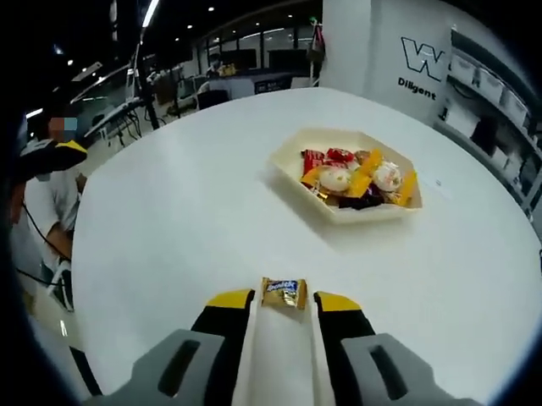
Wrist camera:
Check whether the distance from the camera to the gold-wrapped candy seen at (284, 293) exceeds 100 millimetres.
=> yes
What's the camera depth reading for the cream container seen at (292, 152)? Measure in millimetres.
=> The cream container seen at (292, 152) is at a depth of 256 millimetres.
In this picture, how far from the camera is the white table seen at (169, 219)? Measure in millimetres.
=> The camera's distance to the white table seen at (169, 219) comes out to 191 millimetres.
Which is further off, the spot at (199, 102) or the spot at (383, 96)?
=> For the spot at (199, 102) versus the spot at (383, 96), the deeper object is the spot at (199, 102).
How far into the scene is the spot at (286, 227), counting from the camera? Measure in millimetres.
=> From the lens, the spot at (286, 227) is about 184 millimetres away.
